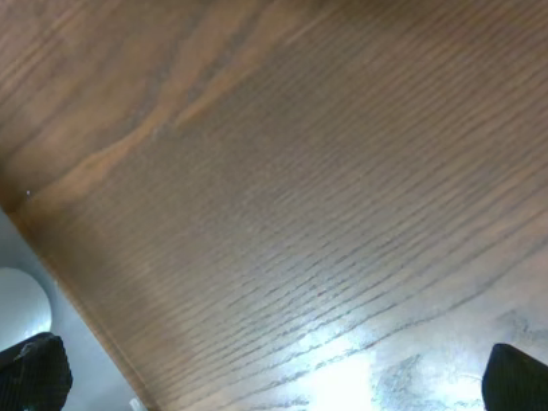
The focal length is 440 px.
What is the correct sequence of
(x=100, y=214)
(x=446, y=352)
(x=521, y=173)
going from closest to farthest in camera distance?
1. (x=521, y=173)
2. (x=446, y=352)
3. (x=100, y=214)

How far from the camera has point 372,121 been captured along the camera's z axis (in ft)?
0.739

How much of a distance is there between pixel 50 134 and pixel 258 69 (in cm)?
13.3

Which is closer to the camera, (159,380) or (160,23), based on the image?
(160,23)

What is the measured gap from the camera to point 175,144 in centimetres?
24.7

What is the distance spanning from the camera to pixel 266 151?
0.238 metres

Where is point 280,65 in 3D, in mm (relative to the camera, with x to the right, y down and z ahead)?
(3, -73, 229)

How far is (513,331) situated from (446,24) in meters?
0.162

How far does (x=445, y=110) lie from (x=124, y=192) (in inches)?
7.21

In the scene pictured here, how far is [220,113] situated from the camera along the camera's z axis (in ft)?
0.785

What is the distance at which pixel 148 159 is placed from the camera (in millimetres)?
252

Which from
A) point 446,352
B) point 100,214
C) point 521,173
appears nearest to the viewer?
point 521,173

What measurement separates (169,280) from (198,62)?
0.418ft

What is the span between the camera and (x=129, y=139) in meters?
0.252

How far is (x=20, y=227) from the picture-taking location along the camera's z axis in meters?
0.276

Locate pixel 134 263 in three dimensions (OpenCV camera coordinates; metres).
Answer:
(-0.085, 0.036, 0.266)

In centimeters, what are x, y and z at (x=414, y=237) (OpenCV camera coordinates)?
(7.5, 1.7, 23.2)

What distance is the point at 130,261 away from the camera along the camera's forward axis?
0.266 meters

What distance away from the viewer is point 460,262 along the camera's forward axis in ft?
0.754

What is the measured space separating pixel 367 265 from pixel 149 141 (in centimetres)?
14.1

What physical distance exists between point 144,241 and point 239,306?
0.070 metres

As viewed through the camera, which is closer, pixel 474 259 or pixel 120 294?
pixel 474 259

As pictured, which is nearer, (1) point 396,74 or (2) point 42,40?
(1) point 396,74
